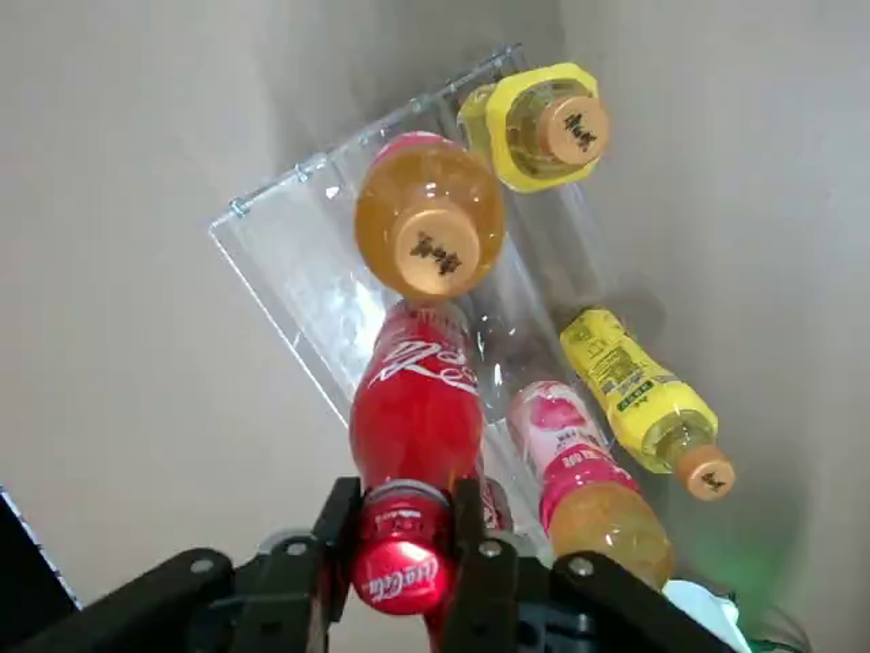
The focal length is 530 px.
Input: From the camera's view, to reach the orange-filled bottle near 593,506, which way must the red cap near 403,567 travel horizontally?
[1] left [2] right
Output: 2
Input: If the red cap near 403,567 were pushed to the orange-filled bottle, would it move closer to the viewer or farther from the viewer?
[1] closer [2] farther
Output: 2
Input: Is the red cap near 403,567 too wide for the jaws at an opening of 5 cm?
[1] No [2] Yes
Output: 1
